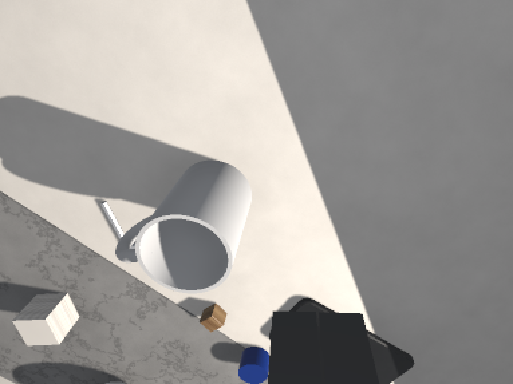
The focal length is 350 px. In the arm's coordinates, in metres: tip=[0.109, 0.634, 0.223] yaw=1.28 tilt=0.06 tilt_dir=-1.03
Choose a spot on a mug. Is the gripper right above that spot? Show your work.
Mug: at (186, 242)
Where the gripper would land: (311, 128)
Error right in the picture ≈ -0.098 m
Error up in the picture ≈ -0.091 m
Picture right, in the arm's axes = (cos(yaw), sin(yaw)) = (cos(1.28), sin(1.28)) = (0.287, 0.958)
Picture up, in the arm's axes = (-sin(yaw), cos(yaw)) = (-0.958, 0.287)
Move = error right × picture right + error up × picture up = -0.098 × (0.287, 0.958) + (-0.091) × (-0.958, 0.287) = (0.059, -0.120) m
Goal = tip + move = (0.109, 0.634) + (0.059, -0.120) = (0.168, 0.514) m
Distance to move = √(0.059² + (-0.120)²) = 0.134 m
Lined up (within 0.02 m)? 0.134 ≥ 0.02, so no
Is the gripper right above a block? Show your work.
Block: at (213, 317)
Where the gripper would land: (311, 128)
Error right in the picture ≈ -0.088 m
Error up in the picture ≈ -0.201 m
Picture right, in the arm's axes = (cos(yaw), sin(yaw)) = (cos(1.28), sin(1.28)) = (0.287, 0.958)
Picture up, in the arm's axes = (-sin(yaw), cos(yaw)) = (-0.958, 0.287)
Move = error right × picture right + error up × picture up = -0.088 × (0.287, 0.958) + (-0.201) × (-0.958, 0.287) = (0.167, -0.142) m
Goal = tip + move = (0.109, 0.634) + (0.167, -0.142) = (0.276, 0.492) m
Distance to move = √(0.167² + (-0.142)²) = 0.219 m
Lined up (within 0.02 m)? 0.219 ≥ 0.02, so no
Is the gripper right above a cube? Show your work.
Cube: at (46, 319)
Where the gripper would land: (311, 128)
Error right in the picture ≈ -0.249 m
Error up in the picture ≈ -0.197 m
Picture right, in the arm's axes = (cos(yaw), sin(yaw)) = (cos(1.28), sin(1.28)) = (0.287, 0.958)
Picture up, in the arm's axes = (-sin(yaw), cos(yaw)) = (-0.958, 0.287)
Move = error right × picture right + error up × picture up = -0.249 × (0.287, 0.958) + (-0.197) × (-0.958, 0.287) = (0.117, -0.295) m
Goal = tip + move = (0.109, 0.634) + (0.117, -0.295) = (0.226, 0.339) m
Distance to move = √(0.117² + (-0.295)²) = 0.317 m
Lined up (within 0.02 m)? 0.317 ≥ 0.02, so no
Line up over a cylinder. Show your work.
Cylinder: at (253, 365)
Where the gripper would land: (311, 128)
Error right in the picture ≈ -0.047 m
Error up in the picture ≈ -0.261 m
Picture right, in the arm's axes = (cos(yaw), sin(yaw)) = (cos(1.28), sin(1.28)) = (0.287, 0.958)
Picture up, in the arm's axes = (-sin(yaw), cos(yaw)) = (-0.958, 0.287)
Move = error right × picture right + error up × picture up = -0.047 × (0.287, 0.958) + (-0.261) × (-0.958, 0.287) = (0.237, -0.120) m
Goal = tip + move = (0.109, 0.634) + (0.237, -0.120) = (0.346, 0.514) m
Distance to move = √(0.237² + (-0.120)²) = 0.266 m
Already lined up (within 0.02 m)? 0.266 ≥ 0.02, so no
